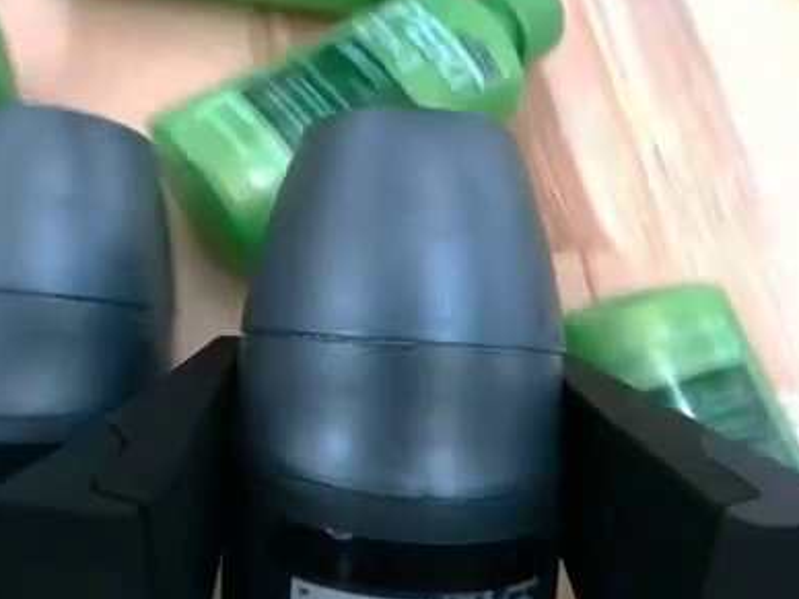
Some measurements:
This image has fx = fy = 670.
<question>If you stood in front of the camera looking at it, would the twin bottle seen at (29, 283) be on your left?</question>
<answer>no</answer>
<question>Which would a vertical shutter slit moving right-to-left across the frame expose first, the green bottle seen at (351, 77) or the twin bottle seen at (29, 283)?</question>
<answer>the green bottle</answer>
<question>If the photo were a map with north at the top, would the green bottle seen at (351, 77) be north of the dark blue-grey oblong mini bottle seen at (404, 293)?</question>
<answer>yes</answer>
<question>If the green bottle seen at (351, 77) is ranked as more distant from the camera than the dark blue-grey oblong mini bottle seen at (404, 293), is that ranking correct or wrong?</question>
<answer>correct</answer>
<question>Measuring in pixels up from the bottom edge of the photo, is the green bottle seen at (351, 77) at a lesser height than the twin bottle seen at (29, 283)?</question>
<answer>no</answer>
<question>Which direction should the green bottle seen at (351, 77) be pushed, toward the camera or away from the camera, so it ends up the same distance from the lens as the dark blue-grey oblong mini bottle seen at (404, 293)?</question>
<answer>toward the camera</answer>
